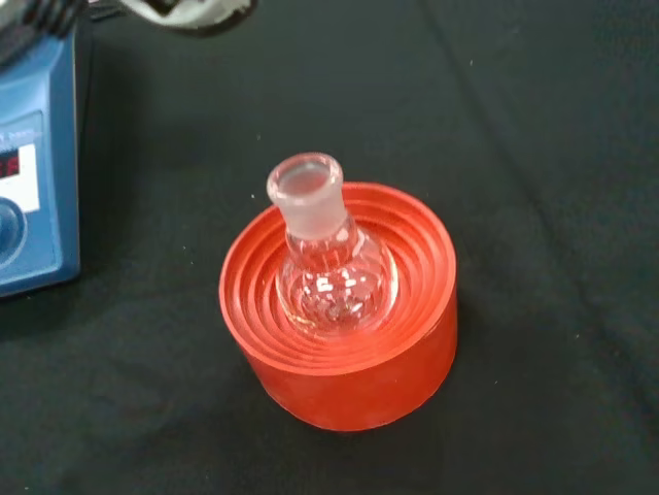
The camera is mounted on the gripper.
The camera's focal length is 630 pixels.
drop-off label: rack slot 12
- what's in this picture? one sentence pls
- A clear glass round-bottom flask sits in a red ribbed stand on a black surface, with part of a blue device at the left edge and some blurry gripper parts at the top.
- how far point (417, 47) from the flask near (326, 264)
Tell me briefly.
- About 23.2 cm.
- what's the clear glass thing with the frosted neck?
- a round-bottom flask
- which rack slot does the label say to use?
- slot 12
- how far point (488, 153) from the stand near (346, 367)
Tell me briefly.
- roughly 17.5 cm
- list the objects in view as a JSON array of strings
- ["clear round-bottom flask", "red ribbed stand", "blue device with knob and display"]
